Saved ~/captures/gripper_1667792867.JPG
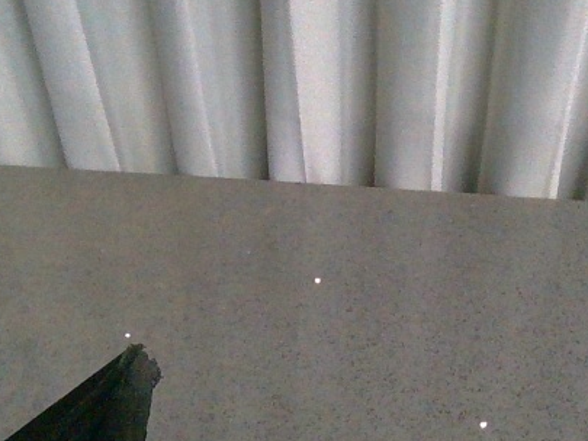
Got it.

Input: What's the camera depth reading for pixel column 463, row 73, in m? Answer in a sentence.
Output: From where the picture was taken, pixel column 463, row 73 is about 0.654 m away.
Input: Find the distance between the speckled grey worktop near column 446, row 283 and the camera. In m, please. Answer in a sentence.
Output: The z-distance from the camera to the speckled grey worktop near column 446, row 283 is 0.532 m.
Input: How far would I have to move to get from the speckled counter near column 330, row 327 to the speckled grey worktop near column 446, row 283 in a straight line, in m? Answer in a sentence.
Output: Measured in 3D, the distance from the speckled counter near column 330, row 327 to the speckled grey worktop near column 446, row 283 is 0.127 m.
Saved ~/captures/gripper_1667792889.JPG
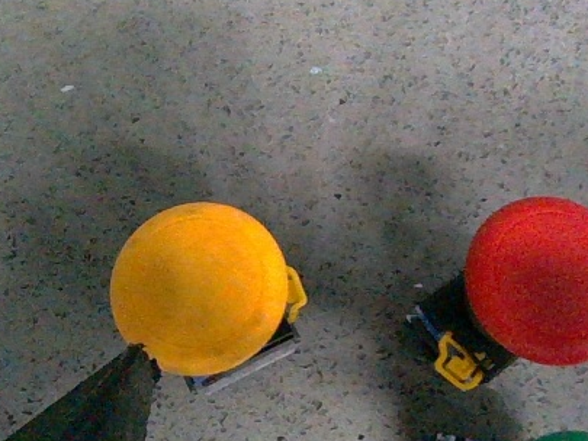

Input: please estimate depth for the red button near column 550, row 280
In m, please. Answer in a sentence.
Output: Relative to the camera, the red button near column 550, row 280 sits at a depth of 0.119 m.
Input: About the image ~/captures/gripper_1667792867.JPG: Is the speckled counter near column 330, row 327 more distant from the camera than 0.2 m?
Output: yes
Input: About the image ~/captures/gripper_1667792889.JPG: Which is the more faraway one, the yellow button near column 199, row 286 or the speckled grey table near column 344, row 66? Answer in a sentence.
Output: From the camera's viewpoint, the farther of the yellow button near column 199, row 286 and the speckled grey table near column 344, row 66 is the speckled grey table.
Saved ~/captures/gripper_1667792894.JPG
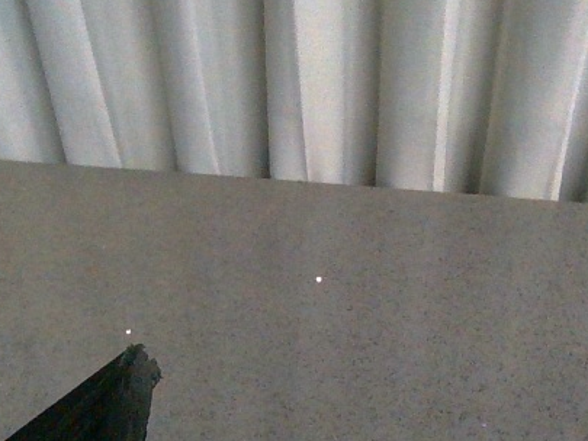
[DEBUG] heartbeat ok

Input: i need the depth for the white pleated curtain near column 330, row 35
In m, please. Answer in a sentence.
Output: The depth of the white pleated curtain near column 330, row 35 is 0.629 m.
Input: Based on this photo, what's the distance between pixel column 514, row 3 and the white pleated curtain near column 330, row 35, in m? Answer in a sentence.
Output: The distance from pixel column 514, row 3 to the white pleated curtain near column 330, row 35 is 0.194 m.
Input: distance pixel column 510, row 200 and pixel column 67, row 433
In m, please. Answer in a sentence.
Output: The actual distance between pixel column 510, row 200 and pixel column 67, row 433 is close to 0.683 m.
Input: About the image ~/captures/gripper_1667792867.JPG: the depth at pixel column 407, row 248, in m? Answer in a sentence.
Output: The range from the camera to pixel column 407, row 248 is 0.592 m.
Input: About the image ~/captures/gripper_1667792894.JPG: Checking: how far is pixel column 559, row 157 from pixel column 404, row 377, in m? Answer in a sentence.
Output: The 3D distance between pixel column 559, row 157 and pixel column 404, row 377 comes to 0.386 m.
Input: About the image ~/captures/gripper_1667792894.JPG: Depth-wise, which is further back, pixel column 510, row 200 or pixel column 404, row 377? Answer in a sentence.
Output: Looking at pixel column 510, row 200 and pixel column 404, row 377, the one further back is pixel column 510, row 200.
